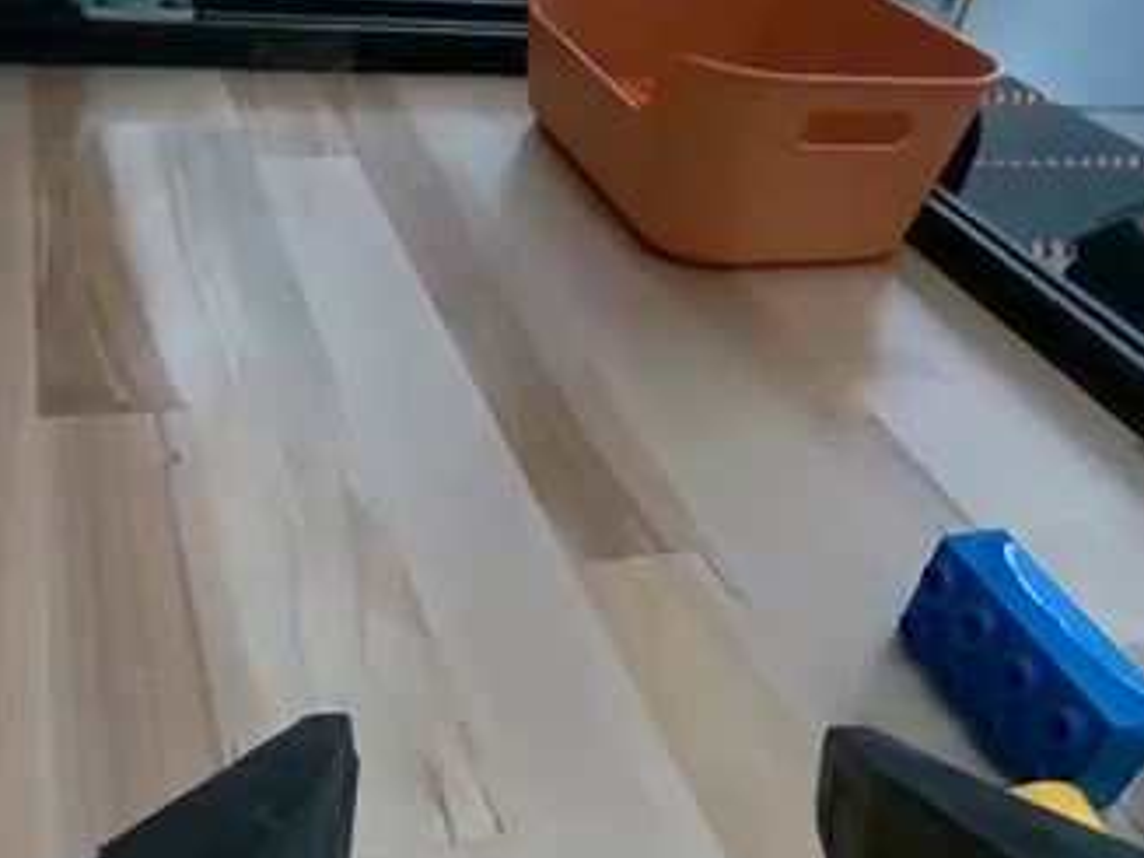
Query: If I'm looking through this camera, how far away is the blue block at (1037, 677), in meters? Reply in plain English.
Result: The blue block at (1037, 677) is at a depth of 0.260 meters.
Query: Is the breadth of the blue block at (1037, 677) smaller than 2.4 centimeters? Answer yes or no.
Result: No
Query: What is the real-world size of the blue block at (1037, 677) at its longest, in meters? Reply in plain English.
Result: Taking its longest dimension, the blue block at (1037, 677) measures about 0.065 meters.
